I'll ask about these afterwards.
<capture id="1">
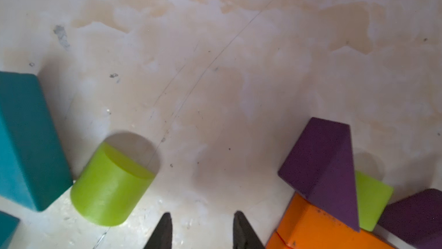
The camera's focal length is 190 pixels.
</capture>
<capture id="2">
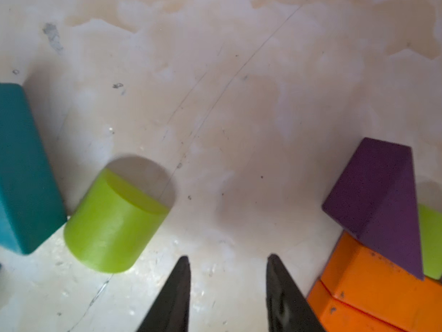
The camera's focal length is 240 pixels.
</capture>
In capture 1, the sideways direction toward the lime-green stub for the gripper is right.
